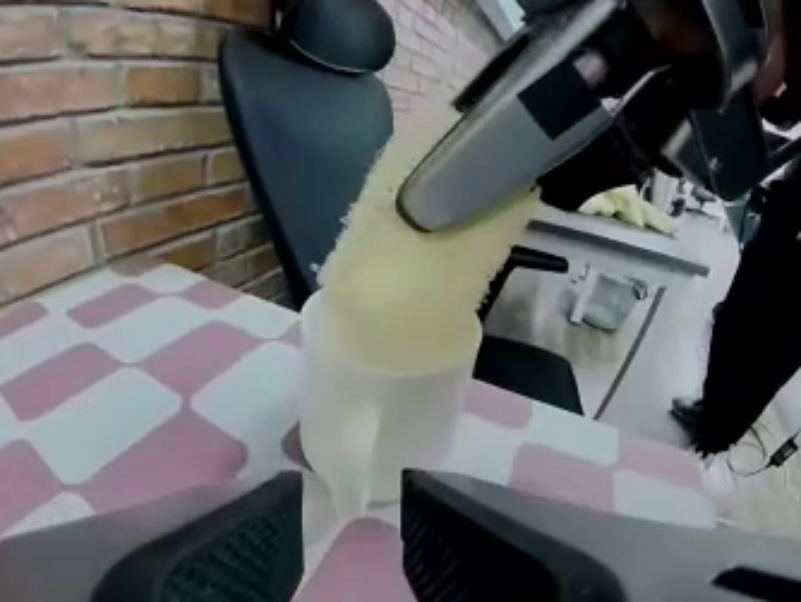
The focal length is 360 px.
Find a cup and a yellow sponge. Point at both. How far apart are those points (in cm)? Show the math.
Cup: pixel (372, 423), depth ≈ 14.4 cm
Yellow sponge: pixel (404, 291), depth ≈ 14.9 cm
Offset in the image plane ≈ 5.6 cm
Depth offset = 14.9 - 14.4 = 0.5 cm
Distance = sqrt(offset in the image plane^2 + depth offset^2) = sqrt(5.6^2 + 0.5^2) = 5.6 cm
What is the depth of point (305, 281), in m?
0.417
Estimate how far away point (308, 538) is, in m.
0.158
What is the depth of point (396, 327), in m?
0.151
